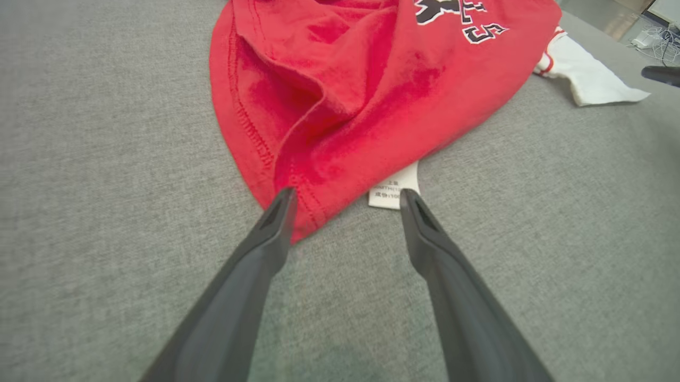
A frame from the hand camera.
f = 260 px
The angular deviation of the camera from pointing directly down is 32 deg.
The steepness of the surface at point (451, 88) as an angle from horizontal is 21 deg.
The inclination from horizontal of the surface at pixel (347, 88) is 15 deg.
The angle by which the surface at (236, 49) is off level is 25 deg.
